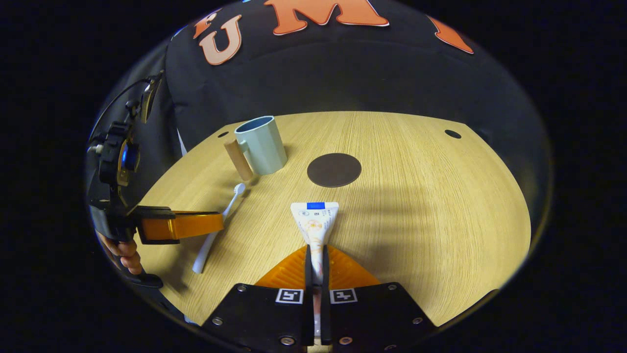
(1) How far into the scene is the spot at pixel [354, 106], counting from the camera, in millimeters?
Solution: 433 mm.
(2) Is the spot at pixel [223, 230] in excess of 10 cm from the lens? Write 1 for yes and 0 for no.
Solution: 1
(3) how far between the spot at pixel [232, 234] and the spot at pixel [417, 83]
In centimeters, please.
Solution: 58.3 cm.
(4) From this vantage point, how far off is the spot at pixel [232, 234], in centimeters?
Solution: 18.0 cm.
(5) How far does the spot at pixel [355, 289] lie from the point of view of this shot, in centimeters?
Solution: 6.2 cm.
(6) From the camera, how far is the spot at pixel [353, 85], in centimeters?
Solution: 37.9 cm.
